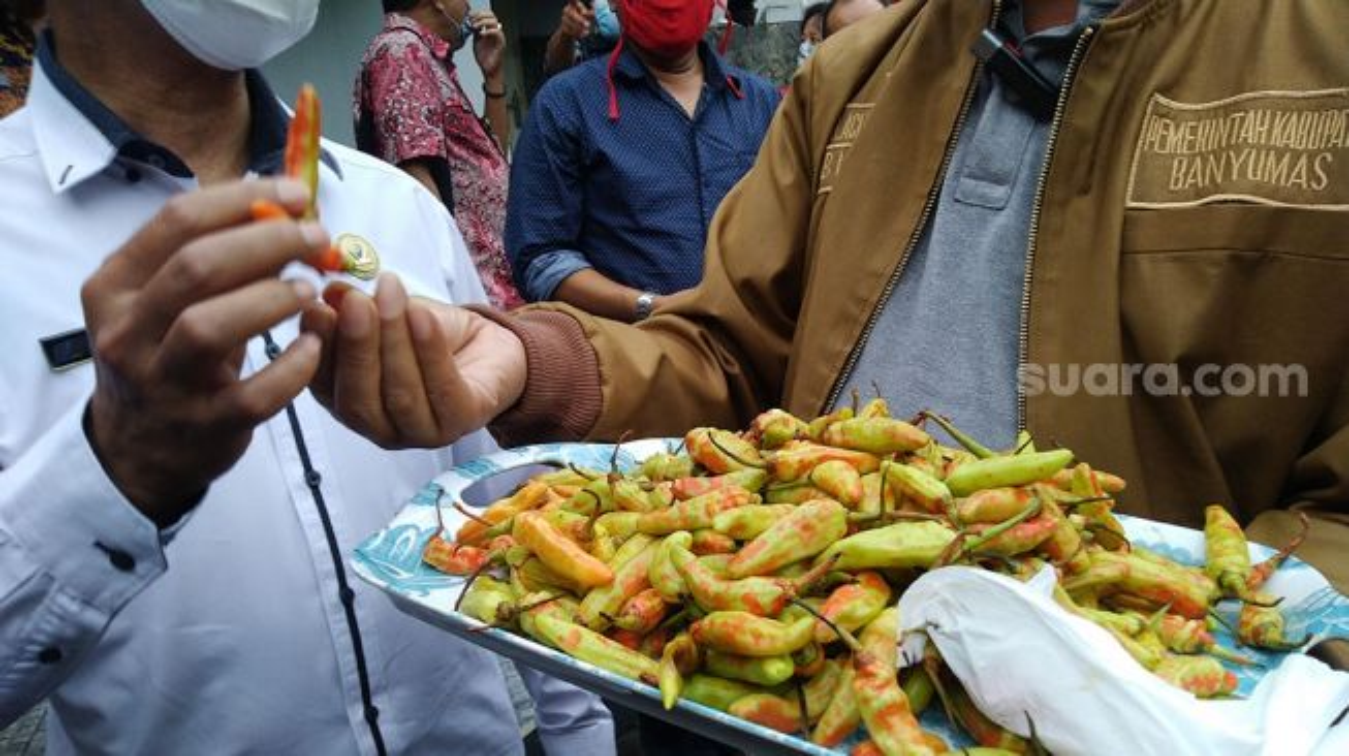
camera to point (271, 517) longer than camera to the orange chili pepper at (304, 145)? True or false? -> true
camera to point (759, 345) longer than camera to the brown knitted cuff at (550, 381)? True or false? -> true
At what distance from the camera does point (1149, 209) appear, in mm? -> 633mm
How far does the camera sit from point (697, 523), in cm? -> 61.2cm
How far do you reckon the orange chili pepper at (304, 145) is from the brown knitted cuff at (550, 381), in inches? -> 9.3in
